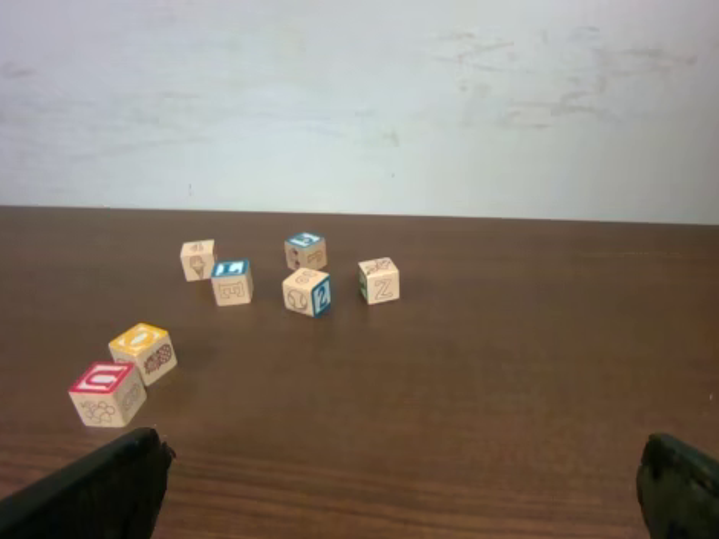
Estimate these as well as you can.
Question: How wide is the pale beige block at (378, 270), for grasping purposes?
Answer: It's about 1.4 inches across.

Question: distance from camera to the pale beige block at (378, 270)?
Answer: Its depth is about 17.6 inches.

